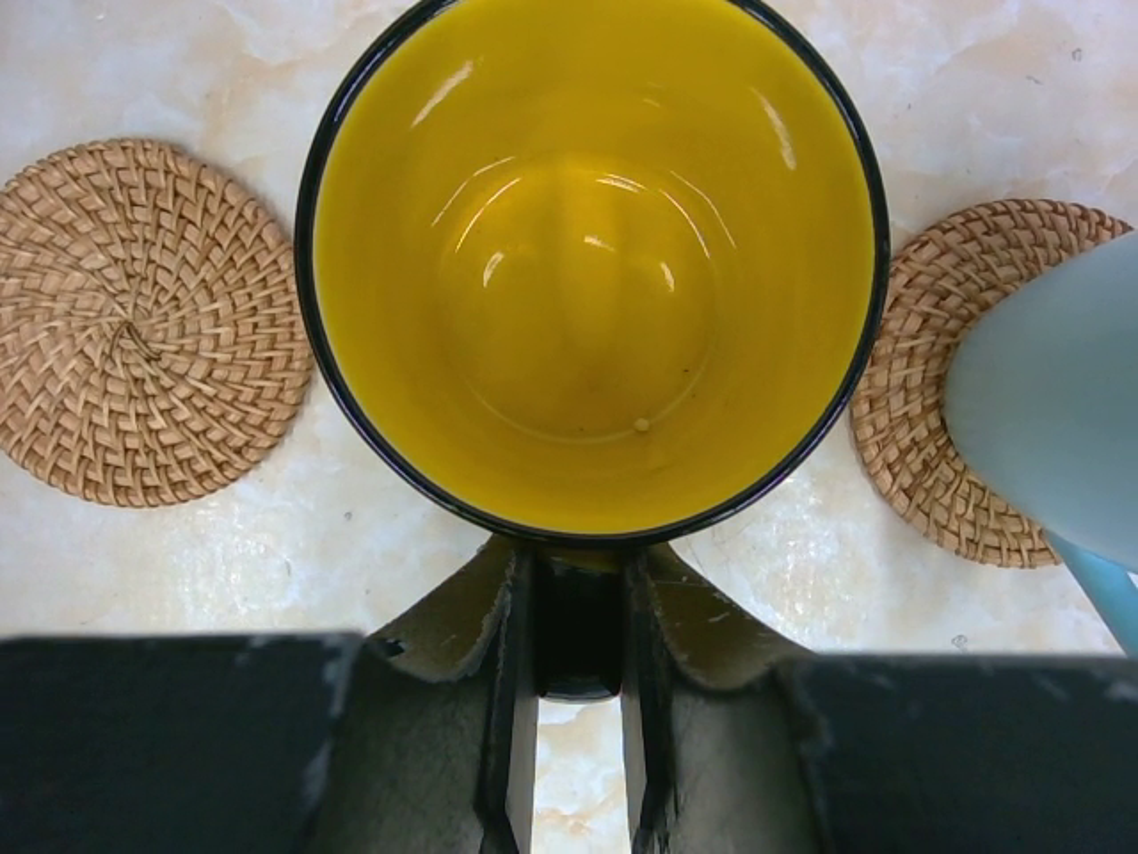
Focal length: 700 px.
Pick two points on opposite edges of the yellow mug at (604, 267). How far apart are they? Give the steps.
Actual span: about 8.0 cm
Edges: (315, 267), (870, 267)
Span in pixels = 870 - 315 = 555 px
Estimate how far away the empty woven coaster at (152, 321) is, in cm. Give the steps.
Actual span: about 10.0 cm
Edges: (157, 141), (157, 506)
Span in pixels = 506 - 141 = 365 px
Distance from the camera = focal length * actual span / span in pixels = 700 * 10.0 / 365 = 19.2 cm
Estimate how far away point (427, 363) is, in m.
0.126
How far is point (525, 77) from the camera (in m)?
0.113
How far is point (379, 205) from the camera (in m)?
0.108
